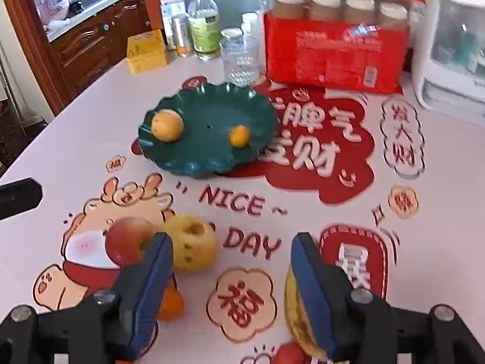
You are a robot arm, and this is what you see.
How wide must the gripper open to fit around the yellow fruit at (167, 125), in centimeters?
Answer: 5.5 cm.
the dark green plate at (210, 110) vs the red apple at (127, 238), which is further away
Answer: The dark green plate.
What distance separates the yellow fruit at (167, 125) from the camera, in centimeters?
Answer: 46.9 cm.
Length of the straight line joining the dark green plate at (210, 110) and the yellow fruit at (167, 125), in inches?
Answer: 4.2 in.
